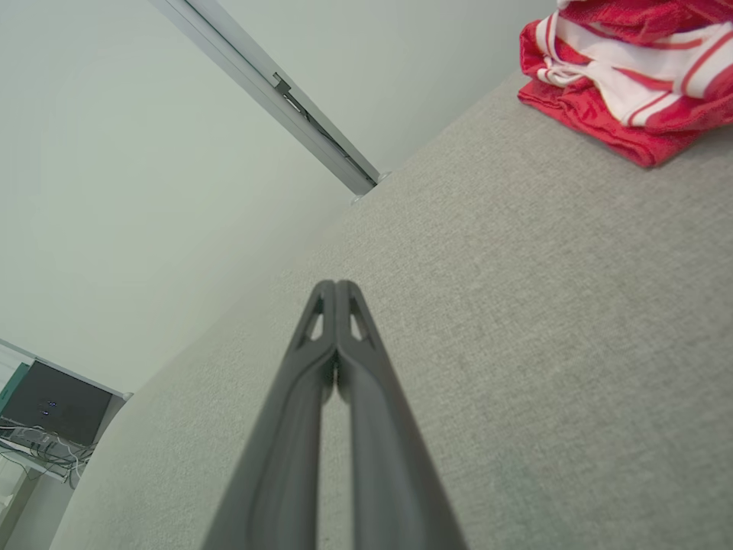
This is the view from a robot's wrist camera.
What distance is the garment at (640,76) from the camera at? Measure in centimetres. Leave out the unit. 20.9
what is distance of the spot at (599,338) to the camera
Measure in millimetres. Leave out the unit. 169
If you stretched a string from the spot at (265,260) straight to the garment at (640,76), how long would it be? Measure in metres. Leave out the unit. 0.731
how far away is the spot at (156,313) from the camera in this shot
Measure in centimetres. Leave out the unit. 91.9
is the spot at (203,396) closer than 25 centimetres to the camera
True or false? False
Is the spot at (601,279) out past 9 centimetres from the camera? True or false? True
